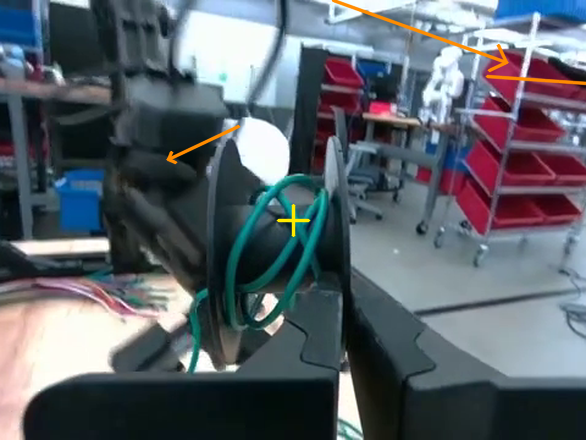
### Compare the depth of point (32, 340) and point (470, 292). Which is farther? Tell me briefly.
From the camera's viewpoint, the farther of point (32, 340) and point (470, 292) is point (470, 292).

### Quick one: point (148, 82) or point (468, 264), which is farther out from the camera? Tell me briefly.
Comparing point (468, 264) with point (148, 82), the object at greater depth is point (468, 264).

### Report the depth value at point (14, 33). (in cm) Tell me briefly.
Point (14, 33) lies at roughly 337cm from the camera.

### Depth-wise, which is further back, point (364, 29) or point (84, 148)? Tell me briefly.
Of point (364, 29) and point (84, 148), the more remote from the camera is point (364, 29).

